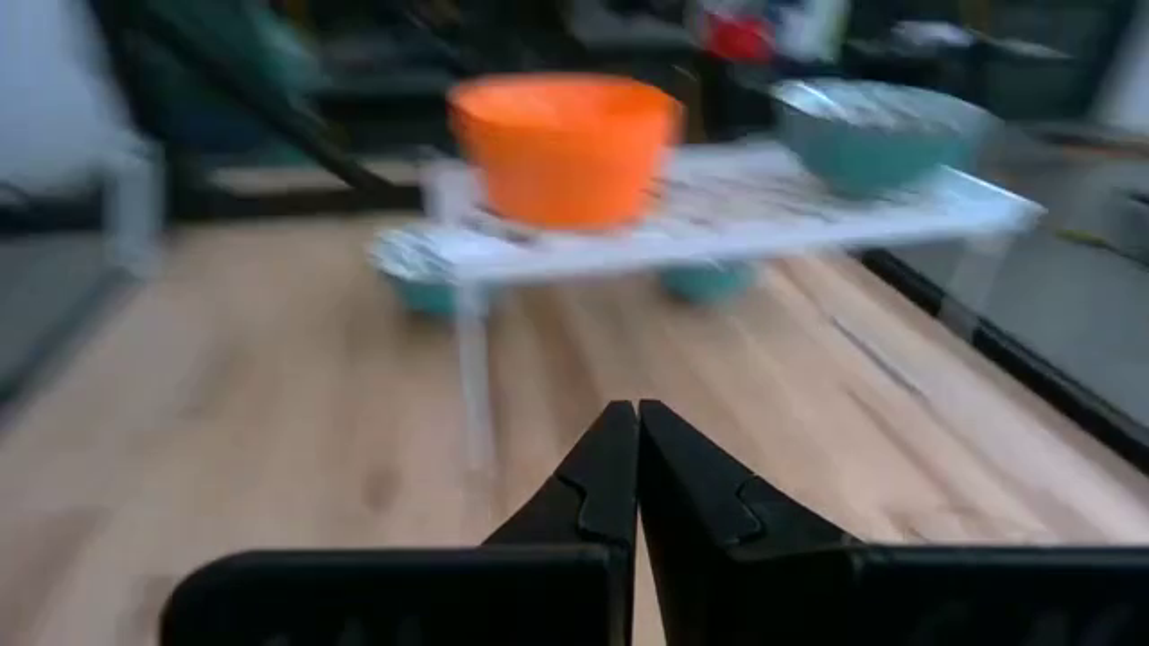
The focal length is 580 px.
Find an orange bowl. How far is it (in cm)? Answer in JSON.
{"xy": [564, 135], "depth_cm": 27.6}
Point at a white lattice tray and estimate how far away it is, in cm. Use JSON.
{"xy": [744, 207], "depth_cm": 35.8}
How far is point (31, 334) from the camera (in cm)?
48.6
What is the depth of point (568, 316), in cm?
52.3
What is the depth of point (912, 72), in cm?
306.4
